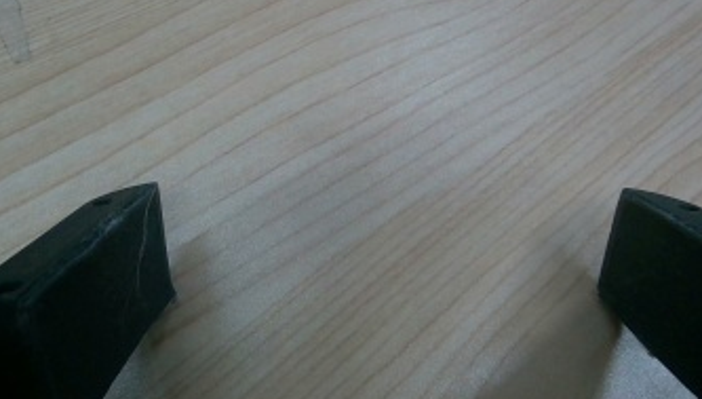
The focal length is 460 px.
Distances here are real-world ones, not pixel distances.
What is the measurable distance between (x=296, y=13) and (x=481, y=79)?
2.16 inches

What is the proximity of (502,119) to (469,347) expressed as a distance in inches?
2.24

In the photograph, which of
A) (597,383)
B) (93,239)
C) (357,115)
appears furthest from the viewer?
(357,115)

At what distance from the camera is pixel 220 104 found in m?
0.116

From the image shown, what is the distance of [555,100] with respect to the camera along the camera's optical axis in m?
0.119

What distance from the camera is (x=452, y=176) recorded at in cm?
11.0

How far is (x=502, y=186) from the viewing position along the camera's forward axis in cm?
10.9

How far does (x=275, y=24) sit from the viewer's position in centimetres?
12.7

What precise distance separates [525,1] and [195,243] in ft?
0.371

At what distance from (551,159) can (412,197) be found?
0.036m

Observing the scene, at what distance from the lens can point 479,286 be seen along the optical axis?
10.0 cm

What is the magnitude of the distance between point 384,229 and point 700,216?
0.058m

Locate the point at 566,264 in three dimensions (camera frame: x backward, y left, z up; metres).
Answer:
(-0.103, -0.048, -0.014)

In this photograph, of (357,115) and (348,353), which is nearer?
(348,353)

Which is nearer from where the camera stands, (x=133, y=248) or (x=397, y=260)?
(x=133, y=248)

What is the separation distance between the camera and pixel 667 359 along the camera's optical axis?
76mm

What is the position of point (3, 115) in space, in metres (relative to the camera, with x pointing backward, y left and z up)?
(-0.114, 0.089, 0.022)

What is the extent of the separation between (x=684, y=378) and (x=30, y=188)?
0.446 ft

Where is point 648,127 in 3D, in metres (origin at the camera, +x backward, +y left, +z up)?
(-0.117, -0.076, 0.018)

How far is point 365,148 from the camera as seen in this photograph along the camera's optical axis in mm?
112

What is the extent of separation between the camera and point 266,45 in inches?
4.88

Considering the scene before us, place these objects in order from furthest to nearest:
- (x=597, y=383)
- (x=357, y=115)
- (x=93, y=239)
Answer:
(x=357, y=115) → (x=597, y=383) → (x=93, y=239)

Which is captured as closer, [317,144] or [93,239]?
[93,239]
